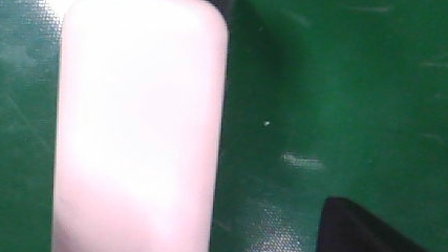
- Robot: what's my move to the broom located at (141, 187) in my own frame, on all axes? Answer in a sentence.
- The move that takes the tool tip to the broom located at (141, 187), in its own frame, is 0.3 centimeters left, 1.2 centimeters up and 0.2 centimeters forward.
